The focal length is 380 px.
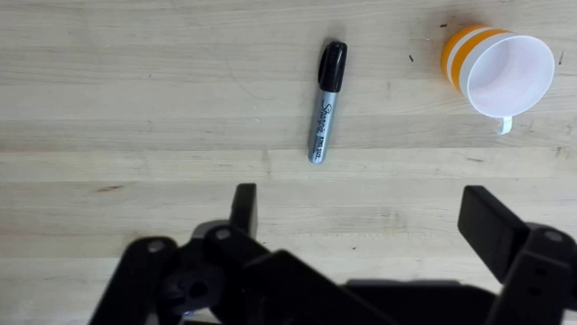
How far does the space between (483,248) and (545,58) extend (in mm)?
266

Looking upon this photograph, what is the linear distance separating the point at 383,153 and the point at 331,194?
3.31 inches

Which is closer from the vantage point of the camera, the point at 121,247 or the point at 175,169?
the point at 175,169

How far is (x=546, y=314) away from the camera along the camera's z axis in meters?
0.077

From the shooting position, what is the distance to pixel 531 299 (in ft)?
0.269

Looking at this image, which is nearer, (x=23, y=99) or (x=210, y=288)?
(x=210, y=288)

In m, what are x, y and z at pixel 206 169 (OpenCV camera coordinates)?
(-0.102, 0.009, 0.472)

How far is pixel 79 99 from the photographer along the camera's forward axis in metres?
0.432

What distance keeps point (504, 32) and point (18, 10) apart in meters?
0.475

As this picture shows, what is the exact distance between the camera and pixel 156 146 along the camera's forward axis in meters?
0.458

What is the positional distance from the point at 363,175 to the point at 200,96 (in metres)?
0.218

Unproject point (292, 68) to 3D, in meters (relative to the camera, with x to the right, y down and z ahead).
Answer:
(0.004, -0.102, 0.411)

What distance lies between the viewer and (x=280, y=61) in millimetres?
407

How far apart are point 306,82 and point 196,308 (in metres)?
0.334

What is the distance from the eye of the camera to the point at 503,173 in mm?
465

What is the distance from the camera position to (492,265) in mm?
137

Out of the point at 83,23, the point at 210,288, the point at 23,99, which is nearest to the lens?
the point at 210,288

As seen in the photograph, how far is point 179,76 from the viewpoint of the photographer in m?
0.417

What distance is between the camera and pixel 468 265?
53.4 centimetres

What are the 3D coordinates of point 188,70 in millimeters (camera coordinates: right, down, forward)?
(-110, -100, 414)

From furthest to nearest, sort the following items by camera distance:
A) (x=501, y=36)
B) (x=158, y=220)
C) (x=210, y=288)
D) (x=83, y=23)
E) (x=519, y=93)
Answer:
(x=158, y=220), (x=83, y=23), (x=519, y=93), (x=501, y=36), (x=210, y=288)

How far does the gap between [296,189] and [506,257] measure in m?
0.360

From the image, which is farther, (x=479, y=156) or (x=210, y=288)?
(x=479, y=156)
